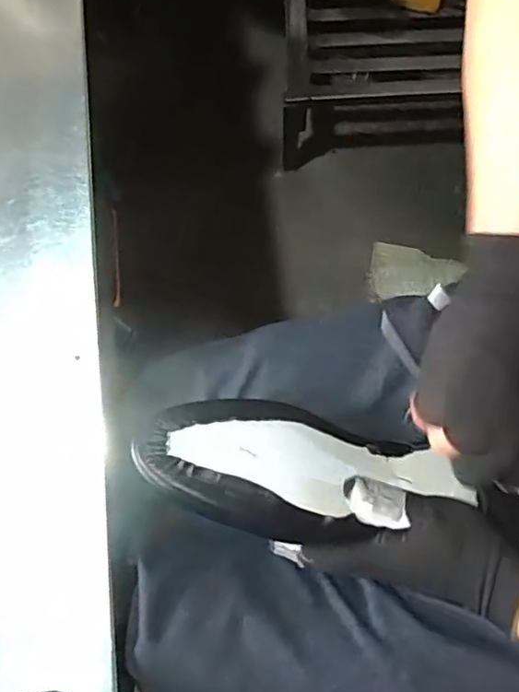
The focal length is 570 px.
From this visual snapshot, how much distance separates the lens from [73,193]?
1.509ft

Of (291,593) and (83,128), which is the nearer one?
(291,593)

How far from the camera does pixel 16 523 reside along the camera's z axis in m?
0.430

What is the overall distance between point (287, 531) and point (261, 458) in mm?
48

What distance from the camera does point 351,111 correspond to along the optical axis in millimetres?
1169

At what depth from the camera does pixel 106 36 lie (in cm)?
122.4

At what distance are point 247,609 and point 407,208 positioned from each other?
0.944 m

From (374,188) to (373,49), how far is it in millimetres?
288

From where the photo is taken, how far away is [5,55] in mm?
491

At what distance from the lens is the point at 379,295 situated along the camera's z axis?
2.140 ft

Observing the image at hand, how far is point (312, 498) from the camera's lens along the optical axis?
0.389 metres

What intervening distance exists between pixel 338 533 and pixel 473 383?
16.6 centimetres

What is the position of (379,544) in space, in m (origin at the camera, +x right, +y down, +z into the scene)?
(0.083, 0.129, 0.398)

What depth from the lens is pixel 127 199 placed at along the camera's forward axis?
127.5 cm

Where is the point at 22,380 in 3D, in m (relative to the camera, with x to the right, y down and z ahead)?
(-0.180, 0.022, 0.453)

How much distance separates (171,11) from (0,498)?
47.24 inches

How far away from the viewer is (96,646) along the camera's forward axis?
0.412 m

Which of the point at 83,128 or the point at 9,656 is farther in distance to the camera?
the point at 83,128

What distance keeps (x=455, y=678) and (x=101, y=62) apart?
1295 mm

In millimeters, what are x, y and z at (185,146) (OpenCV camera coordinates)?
(-170, -481, 1308)
